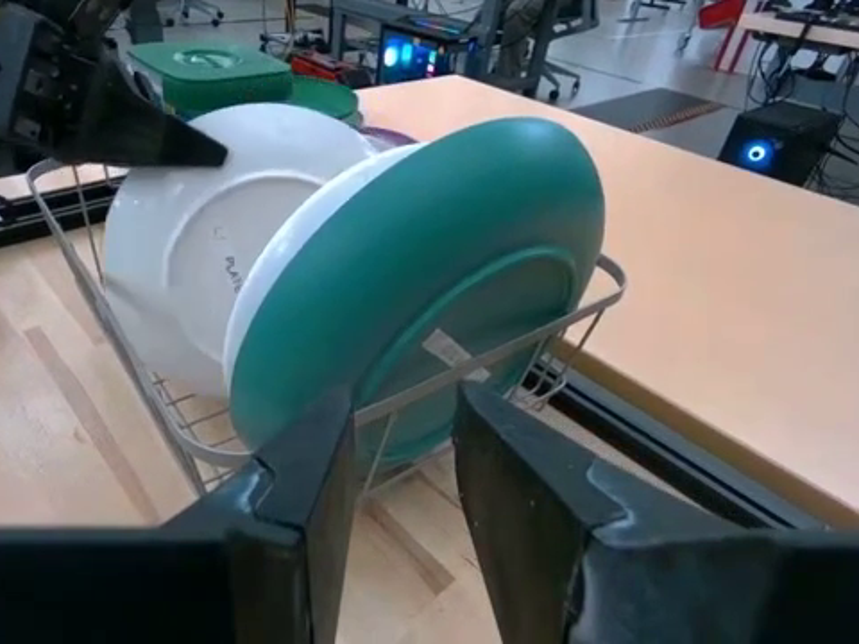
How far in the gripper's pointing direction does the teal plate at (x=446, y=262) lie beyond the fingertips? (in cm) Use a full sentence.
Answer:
Projected onto the approach axis, the distance from the fingertips to the teal plate at (x=446, y=262) comes to 14.5 cm.
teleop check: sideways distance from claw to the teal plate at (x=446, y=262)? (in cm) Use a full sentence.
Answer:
Laterally, the teal plate at (x=446, y=262) lies away from the gripper tips by 3.1 cm to the right.
